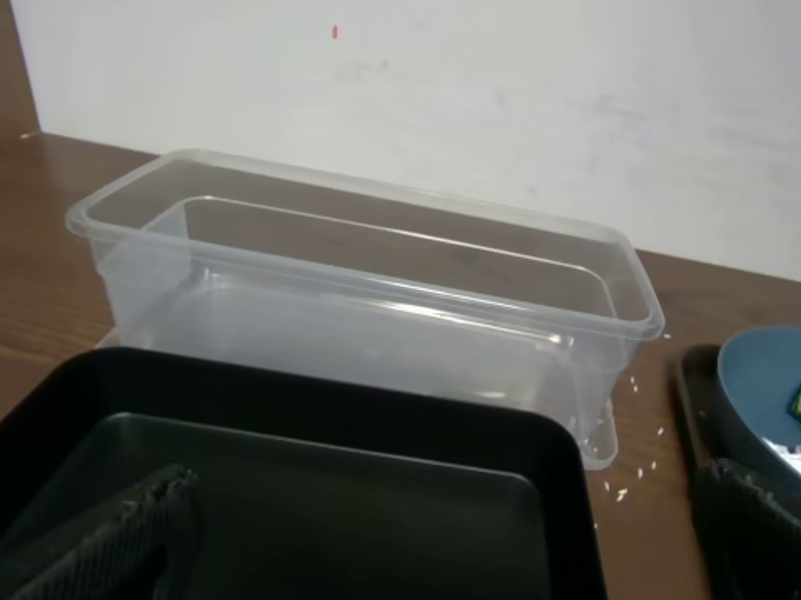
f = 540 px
> How deep is the dark-blue bowl-plate near [768, 357] relative to the fingertips, in the gripper's pointing direction?
A) 18.1 inches
B) 10.7 inches
B
> how much left or right till im lined up with the black tray near [386, 494]
A) left: 1.2 inches
B) right: 1.2 inches
A
> If we only count the gripper's forward direction, how far is the black tray near [386, 494] from the fingertips?
A) 5.5 inches
B) 3.3 inches
A
> Report the black tray near [386, 494]'s offset above or below the gripper's aim line in the gripper's frame.
A) up: 5.7 inches
B) down: 5.7 inches
B
> Which way is the dark-blue bowl-plate near [768, 357] from the fingertips, left or right, and how far?
A) right: 9.5 inches
B) left: 9.5 inches
A
